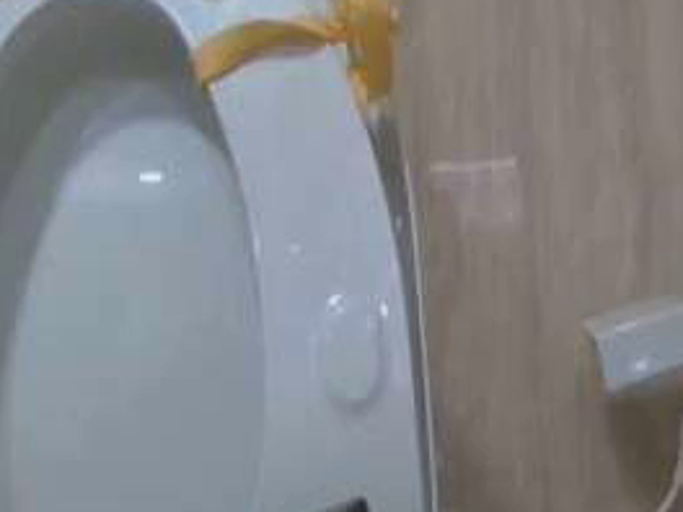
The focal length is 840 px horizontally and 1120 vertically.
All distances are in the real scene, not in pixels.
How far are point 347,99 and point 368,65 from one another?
35mm

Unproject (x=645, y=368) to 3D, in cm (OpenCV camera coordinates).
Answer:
(23.8, 6.7, 62.5)

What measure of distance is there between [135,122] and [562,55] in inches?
15.44

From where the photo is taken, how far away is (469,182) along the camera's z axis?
768 mm

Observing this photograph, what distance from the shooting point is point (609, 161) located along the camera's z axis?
74.8 centimetres

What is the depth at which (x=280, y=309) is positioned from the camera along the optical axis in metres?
0.470

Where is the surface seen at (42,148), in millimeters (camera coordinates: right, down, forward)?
(-177, -49, 567)

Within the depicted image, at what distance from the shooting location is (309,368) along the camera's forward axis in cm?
45.5

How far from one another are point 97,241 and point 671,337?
41.2cm

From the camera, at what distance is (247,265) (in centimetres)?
51.6

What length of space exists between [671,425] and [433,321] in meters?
0.230

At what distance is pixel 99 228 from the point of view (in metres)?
0.562

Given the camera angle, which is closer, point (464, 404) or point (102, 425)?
point (102, 425)

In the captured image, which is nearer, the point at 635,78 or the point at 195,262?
the point at 195,262

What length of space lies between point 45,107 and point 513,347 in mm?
402

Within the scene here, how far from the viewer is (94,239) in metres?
0.562

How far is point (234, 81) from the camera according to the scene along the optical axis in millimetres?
507

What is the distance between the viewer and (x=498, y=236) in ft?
2.493

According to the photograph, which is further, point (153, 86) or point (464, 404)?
point (464, 404)

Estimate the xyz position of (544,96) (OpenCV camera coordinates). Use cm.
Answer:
(18.9, -11.3, 76.3)

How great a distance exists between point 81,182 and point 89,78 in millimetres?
48
